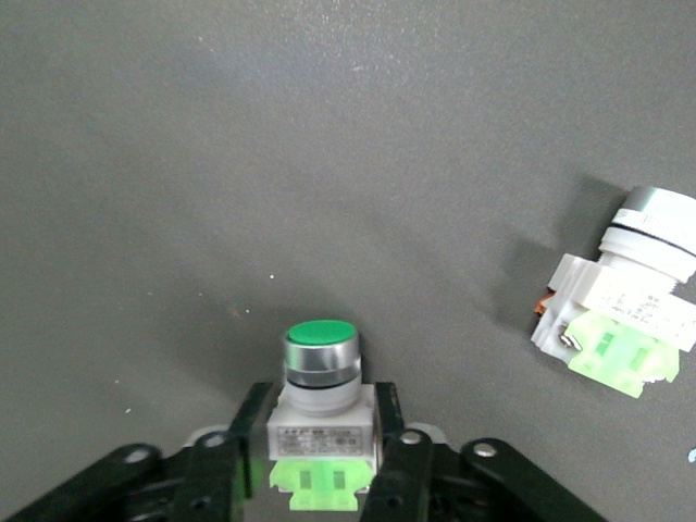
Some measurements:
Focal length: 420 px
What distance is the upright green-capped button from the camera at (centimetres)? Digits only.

14.0

